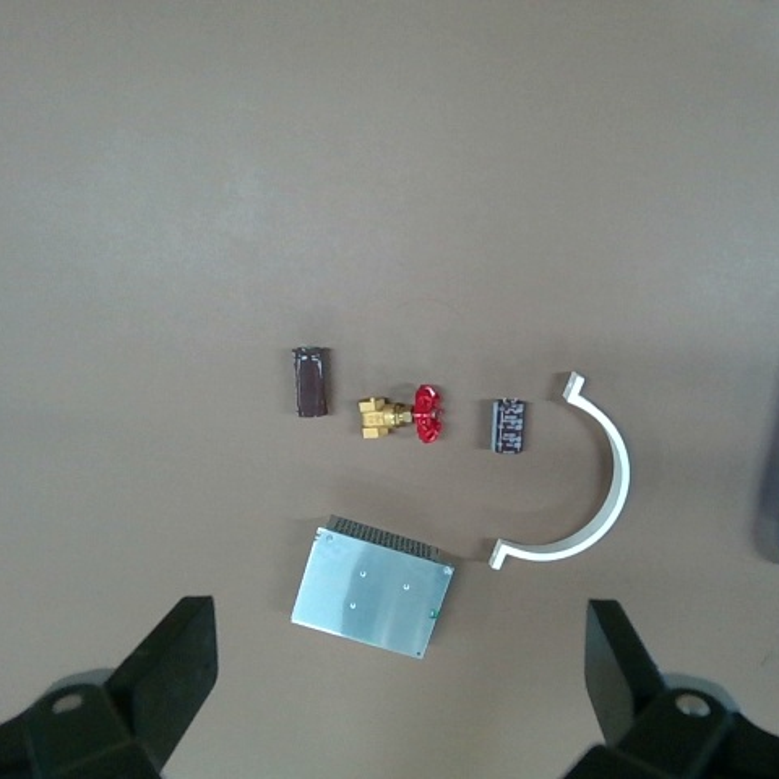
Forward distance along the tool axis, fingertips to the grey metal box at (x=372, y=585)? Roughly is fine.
40 cm
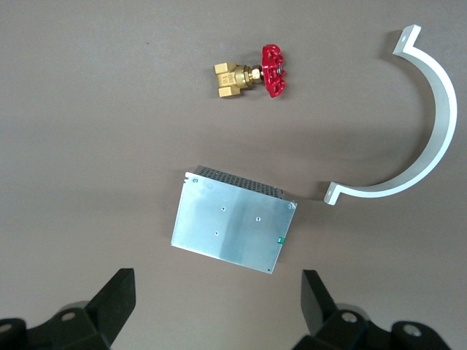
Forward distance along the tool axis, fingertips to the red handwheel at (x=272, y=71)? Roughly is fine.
12 cm
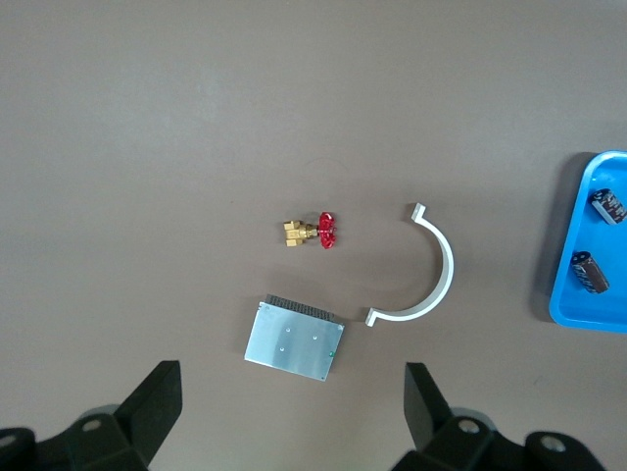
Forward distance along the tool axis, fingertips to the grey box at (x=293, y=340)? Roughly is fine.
40 cm
